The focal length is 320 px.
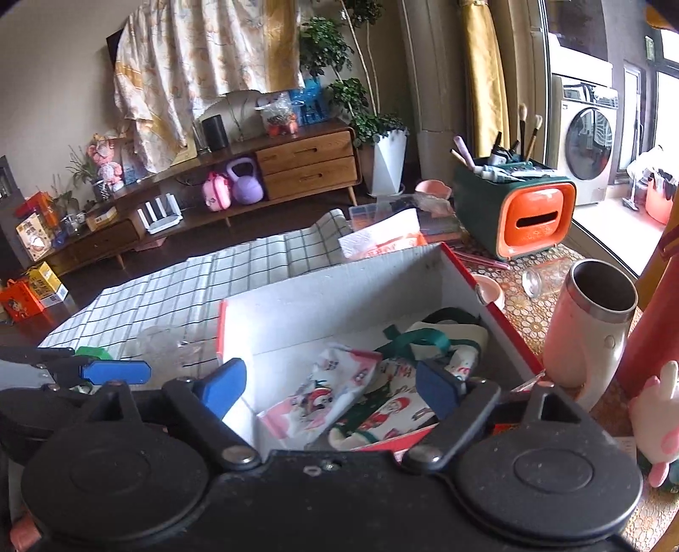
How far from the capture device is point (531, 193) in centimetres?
39.2

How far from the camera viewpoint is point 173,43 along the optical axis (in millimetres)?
1180

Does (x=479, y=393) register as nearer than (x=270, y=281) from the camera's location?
Yes

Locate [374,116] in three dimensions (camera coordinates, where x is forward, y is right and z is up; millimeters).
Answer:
(1498, 219, 921)

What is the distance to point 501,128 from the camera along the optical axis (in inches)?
48.74

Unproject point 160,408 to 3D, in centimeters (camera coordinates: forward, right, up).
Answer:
(7.9, -5.2, -3.5)

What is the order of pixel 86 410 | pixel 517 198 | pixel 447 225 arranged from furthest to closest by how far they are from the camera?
pixel 447 225 → pixel 517 198 → pixel 86 410

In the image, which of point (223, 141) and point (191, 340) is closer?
point (191, 340)

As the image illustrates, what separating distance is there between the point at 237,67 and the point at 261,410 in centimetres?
171.3

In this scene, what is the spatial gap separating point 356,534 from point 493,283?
0.461 m

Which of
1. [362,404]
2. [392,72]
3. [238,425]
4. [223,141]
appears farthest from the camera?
[223,141]

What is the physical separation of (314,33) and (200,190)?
116.9 centimetres

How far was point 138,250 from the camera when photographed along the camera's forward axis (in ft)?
6.181

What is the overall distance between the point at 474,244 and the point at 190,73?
169.2 centimetres

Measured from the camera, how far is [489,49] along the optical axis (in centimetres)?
100.9

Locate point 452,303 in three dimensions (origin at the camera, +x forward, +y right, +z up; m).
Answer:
(0.376, 0.148, -0.018)

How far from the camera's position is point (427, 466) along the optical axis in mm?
52

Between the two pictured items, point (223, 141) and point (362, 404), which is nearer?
point (362, 404)

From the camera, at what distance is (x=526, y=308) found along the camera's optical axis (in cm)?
39.5

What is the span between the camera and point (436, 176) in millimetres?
1682

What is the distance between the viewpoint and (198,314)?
51.3 centimetres

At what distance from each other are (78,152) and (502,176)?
238.2 centimetres

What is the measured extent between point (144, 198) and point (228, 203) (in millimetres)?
576
